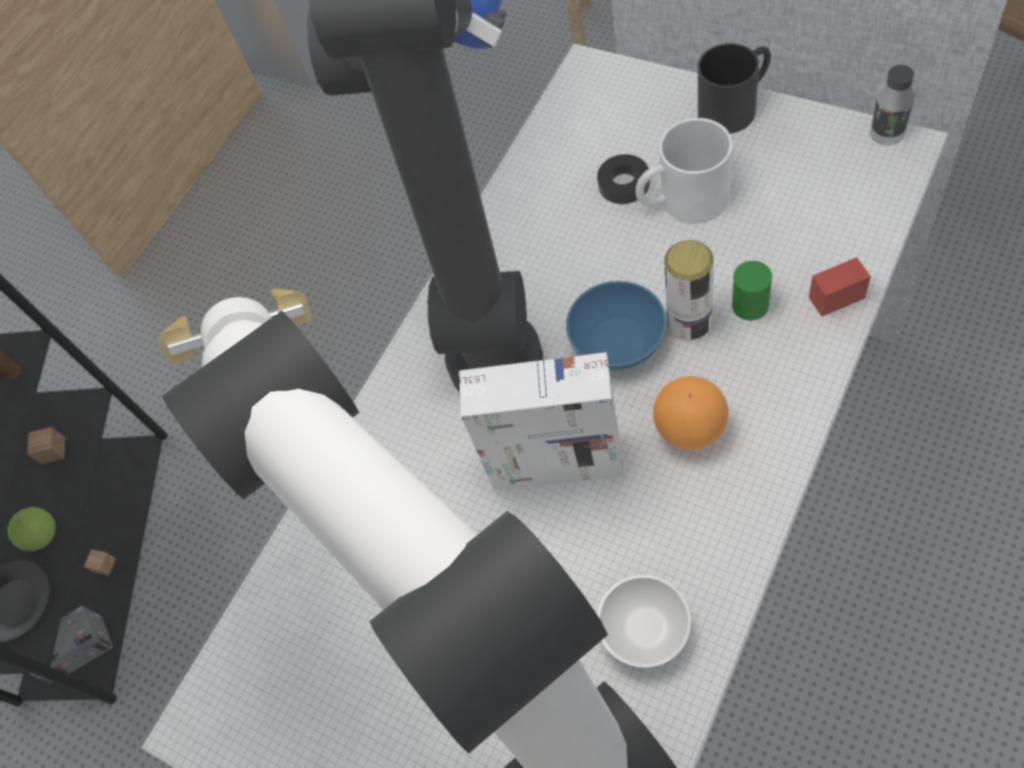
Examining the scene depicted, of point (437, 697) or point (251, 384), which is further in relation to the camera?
point (251, 384)

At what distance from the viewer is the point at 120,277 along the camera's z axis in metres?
2.384

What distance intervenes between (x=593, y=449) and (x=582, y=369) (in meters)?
0.115

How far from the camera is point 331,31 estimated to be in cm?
77.2

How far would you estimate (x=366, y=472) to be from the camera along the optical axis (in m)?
0.705

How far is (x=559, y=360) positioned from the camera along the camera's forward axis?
0.997m

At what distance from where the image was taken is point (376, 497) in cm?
68.7

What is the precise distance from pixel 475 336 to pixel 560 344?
166 millimetres

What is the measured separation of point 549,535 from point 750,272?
0.377 m

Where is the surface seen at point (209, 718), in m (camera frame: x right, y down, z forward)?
(-0.321, 0.354, 1.075)

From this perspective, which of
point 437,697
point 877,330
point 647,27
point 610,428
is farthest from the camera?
point 877,330

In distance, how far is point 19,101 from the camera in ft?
6.464

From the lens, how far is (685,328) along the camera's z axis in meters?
1.175

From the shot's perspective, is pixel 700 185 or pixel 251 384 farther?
pixel 700 185

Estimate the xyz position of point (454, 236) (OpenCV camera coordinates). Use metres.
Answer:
(-0.055, -0.142, 0.975)

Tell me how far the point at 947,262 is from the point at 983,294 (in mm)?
98

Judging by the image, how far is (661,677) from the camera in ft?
3.352
